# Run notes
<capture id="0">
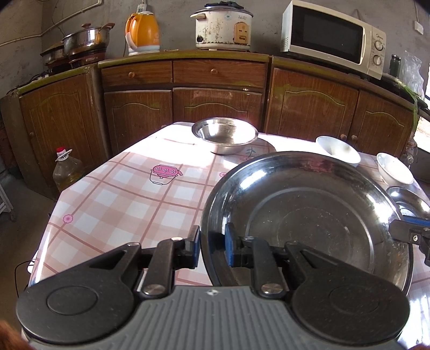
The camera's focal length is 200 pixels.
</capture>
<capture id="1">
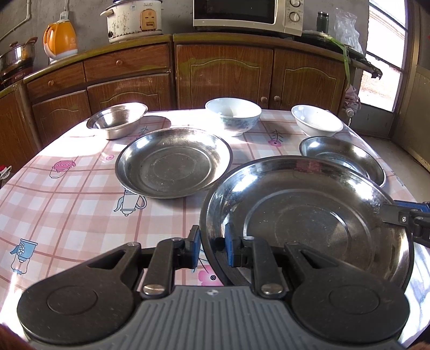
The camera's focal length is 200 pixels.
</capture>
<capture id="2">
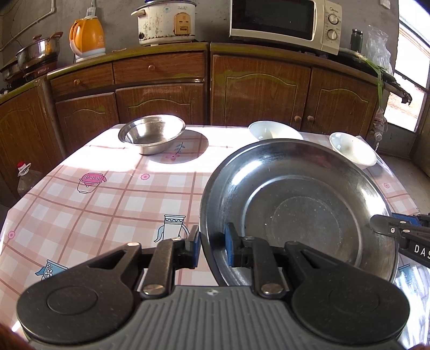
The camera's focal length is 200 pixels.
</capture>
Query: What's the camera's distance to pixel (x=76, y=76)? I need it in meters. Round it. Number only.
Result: 0.62
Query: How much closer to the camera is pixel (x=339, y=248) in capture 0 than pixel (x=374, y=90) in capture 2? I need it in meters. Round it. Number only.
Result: 0.44
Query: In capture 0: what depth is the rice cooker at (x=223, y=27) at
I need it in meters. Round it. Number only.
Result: 0.67
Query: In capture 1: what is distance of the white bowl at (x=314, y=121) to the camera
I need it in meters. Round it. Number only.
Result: 0.52
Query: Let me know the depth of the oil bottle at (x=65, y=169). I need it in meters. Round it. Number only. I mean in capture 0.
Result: 0.75
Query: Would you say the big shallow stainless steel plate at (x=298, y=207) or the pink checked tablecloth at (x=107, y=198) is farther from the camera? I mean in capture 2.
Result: pink checked tablecloth
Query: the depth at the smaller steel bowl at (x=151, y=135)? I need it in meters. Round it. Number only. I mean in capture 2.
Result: 0.51
